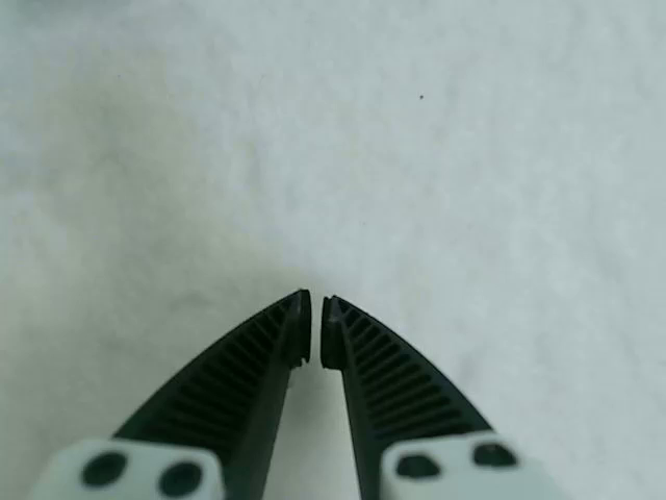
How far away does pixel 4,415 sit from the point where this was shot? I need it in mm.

142

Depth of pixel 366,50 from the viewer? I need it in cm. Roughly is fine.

14

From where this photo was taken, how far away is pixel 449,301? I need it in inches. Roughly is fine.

5

